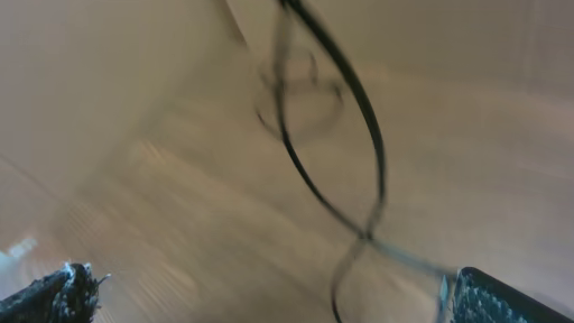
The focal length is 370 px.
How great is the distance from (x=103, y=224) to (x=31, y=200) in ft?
0.578

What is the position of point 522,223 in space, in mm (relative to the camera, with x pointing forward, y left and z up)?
(455, -292, -77)

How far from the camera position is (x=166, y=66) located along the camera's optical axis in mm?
903

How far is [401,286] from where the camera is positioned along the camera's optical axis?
46.0 cm

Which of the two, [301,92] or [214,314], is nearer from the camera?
[214,314]

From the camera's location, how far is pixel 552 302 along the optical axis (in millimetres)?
395

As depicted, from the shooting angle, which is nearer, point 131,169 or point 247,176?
point 247,176

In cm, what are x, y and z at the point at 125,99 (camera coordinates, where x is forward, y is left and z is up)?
(85.2, 38.6, 14.9)

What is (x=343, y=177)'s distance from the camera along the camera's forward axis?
601 millimetres

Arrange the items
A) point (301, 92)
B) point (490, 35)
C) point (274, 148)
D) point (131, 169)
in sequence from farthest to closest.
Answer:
1. point (131, 169)
2. point (301, 92)
3. point (274, 148)
4. point (490, 35)

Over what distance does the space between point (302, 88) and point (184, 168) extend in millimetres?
307

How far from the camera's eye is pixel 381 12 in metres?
0.644

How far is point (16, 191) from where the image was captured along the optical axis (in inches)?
29.11

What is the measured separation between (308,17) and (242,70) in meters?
0.244

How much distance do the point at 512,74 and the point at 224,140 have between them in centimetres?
54.0

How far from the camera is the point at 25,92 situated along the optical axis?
70.1 centimetres

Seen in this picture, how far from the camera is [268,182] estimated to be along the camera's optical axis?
655mm

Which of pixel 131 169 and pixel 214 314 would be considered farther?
pixel 131 169

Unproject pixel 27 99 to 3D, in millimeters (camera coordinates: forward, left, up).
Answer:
(708, 520, 125)

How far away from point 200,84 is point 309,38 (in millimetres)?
334

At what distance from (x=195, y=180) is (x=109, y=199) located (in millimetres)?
225

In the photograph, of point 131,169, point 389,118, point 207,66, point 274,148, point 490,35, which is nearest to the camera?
point 490,35

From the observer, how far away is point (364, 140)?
2.082ft
